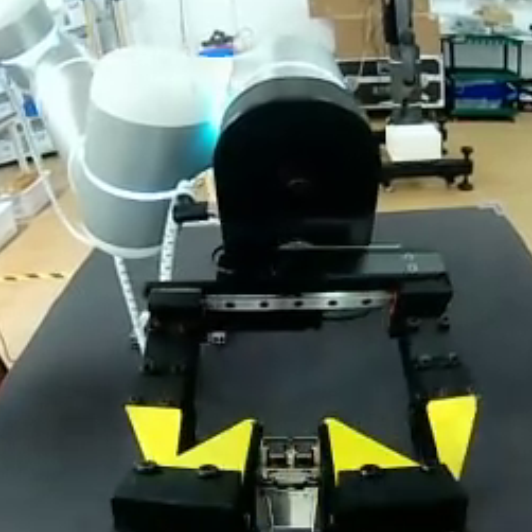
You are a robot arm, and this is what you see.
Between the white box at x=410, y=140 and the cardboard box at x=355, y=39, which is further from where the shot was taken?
The cardboard box.
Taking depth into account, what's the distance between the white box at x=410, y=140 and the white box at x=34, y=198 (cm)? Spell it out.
Two hundred sixty-eight centimetres.
